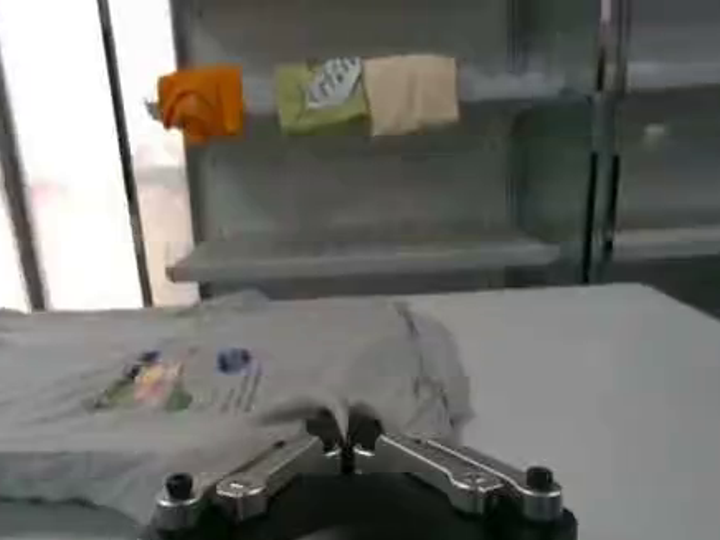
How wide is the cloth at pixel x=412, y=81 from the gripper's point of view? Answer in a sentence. The estimated width of the cloth at pixel x=412, y=81 is 19.1 centimetres.
